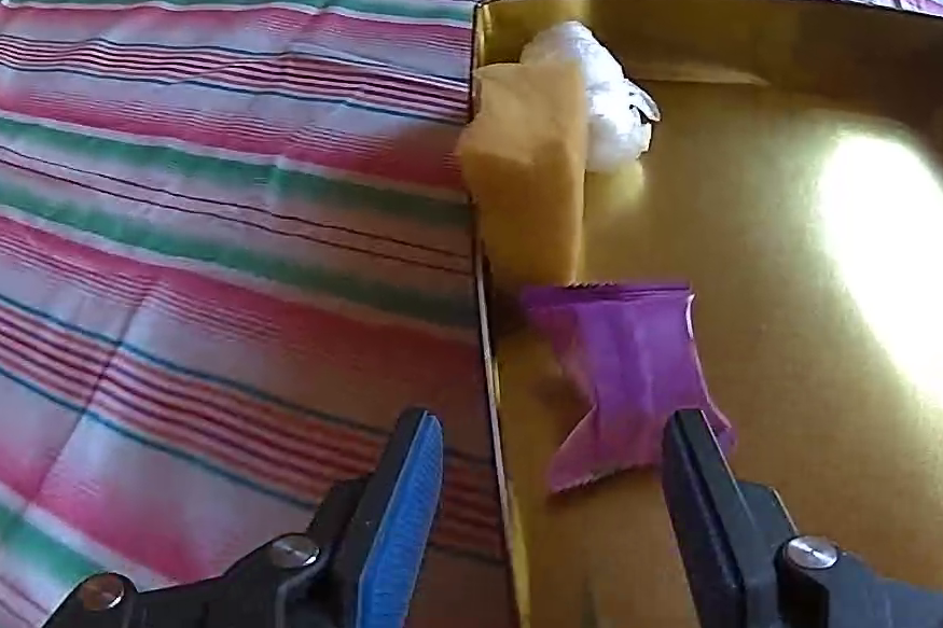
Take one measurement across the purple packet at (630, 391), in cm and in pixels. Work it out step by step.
Actual span ≈ 5.3 cm
Endpoints: (615, 284), (641, 465)
Span in the image = √((641 − 615)² + (465 − 284)²) = 183 px
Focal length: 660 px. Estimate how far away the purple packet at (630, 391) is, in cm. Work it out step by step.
Distance from the camera = focal length × actual span / span in the image = 660 × 5.3 / 183 = 19.1 cm
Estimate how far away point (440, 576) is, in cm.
17.1
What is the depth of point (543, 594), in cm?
16.9
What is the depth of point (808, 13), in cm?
28.7
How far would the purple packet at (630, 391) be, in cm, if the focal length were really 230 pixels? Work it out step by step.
Distance from the camera = focal length × actual span / span in the image = 230 × 5.3 / 183 = 6.7 cm
